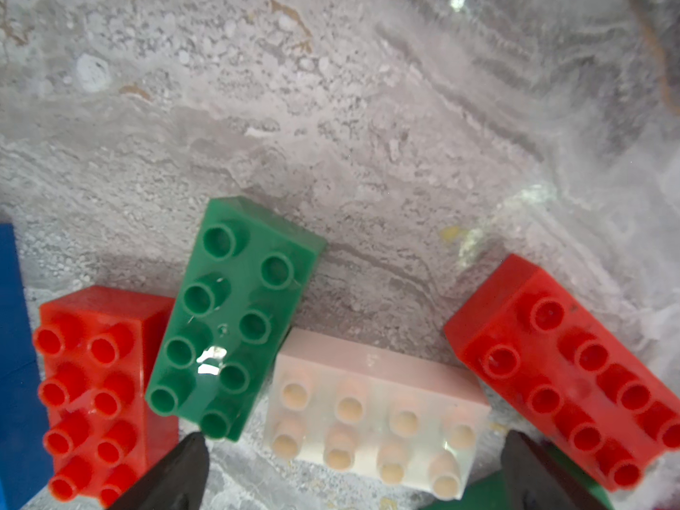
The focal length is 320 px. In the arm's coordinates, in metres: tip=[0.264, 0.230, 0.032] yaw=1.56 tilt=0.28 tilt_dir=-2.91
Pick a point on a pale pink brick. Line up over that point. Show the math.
Pale pink brick: pixel (375, 409)
Where the gripper would land: (354, 451)
Offset right in the image ≈ 0.006 m
Offset up in the image ≈ 0.011 m
Image right, in the arm's axes = (cos(yaw), sin(yaw)) = (cos(1.56), sin(1.56)) = (0.011, 1.000)
Image up, in the arm's axes = (-sin(yaw), cos(yaw)) = (-1.000, 0.011)
Move = offset right × image right + offset up × image up = 0.006 × (0.011, 1.000) + 0.011 × (-1.000, 0.011) = (-0.011, 0.006) m
Target = tip + move = (0.264, 0.230) + (-0.011, 0.006) = (0.253, 0.236) m
Distance to move = √((-0.011)² + 0.006²) = 0.013 m
Lined up before moving (within 0.02 m)? 0.013 < 0.02, so yes
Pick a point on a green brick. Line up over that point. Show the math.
Green brick: pixel (235, 315)
Where the gripper would land: (354, 451)
Offset right in the image ≈ -0.033 m
Offset up in the image ≈ 0.038 m
Image right, in the arm's axes = (cos(yaw), sin(yaw)) = (cos(1.56), sin(1.56)) = (0.011, 1.000)
Image up, in the arm's axes = (-sin(yaw), cos(yaw)) = (-1.000, 0.011)
Move = offset right × image right + offset up × image up = -0.033 × (0.011, 1.000) + 0.038 × (-1.000, 0.011) = (-0.038, -0.033) m
Target = tip + move = (0.264, 0.230) + (-0.038, -0.033) = (0.226, 0.197) m
Distance to move = √((-0.038)² + (-0.033)²) = 0.050 m
Lined up before moving (within 0.02 m)? 0.050 ≥ 0.02, so no
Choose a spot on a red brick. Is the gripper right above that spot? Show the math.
Red brick: pixel (100, 383)
Where the gripper would land: (354, 451)
Offset right in the image ≈ -0.079 m
Offset up in the image ≈ 0.015 m
Image right, in the arm's axes = (cos(yaw), sin(yaw)) = (cos(1.56), sin(1.56)) = (0.011, 1.000)
Image up, in the arm's axes = (-sin(yaw), cos(yaw)) = (-1.000, 0.011)
Move = offset right × image right + offset up × image up = -0.079 × (0.011, 1.000) + 0.015 × (-1.000, 0.011) = (-0.016, -0.079) m
Target = tip + move = (0.264, 0.230) + (-0.016, -0.079) = (0.248, 0.151) m
Distance to move = √((-0.016)² + (-0.079)²) = 0.081 m
Lined up (within 0.02 m)? 0.081 ≥ 0.02, so no
